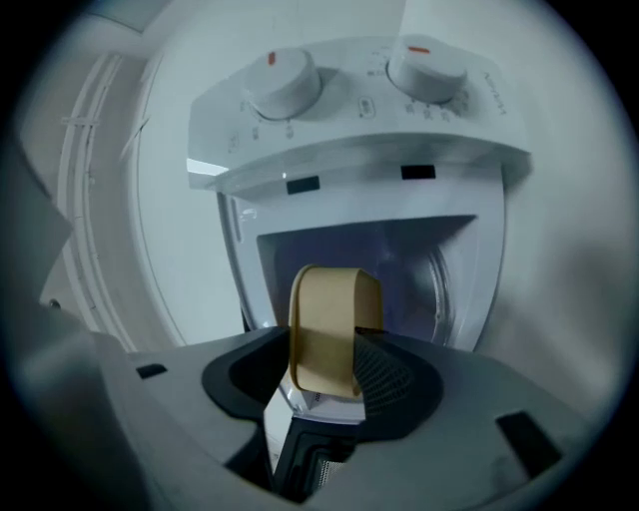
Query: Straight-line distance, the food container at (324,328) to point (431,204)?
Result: 11.2 cm.
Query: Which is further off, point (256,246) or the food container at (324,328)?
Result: Point (256,246).
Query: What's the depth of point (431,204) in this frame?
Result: 8.8 cm.
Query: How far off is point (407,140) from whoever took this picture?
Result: 6.6 cm.
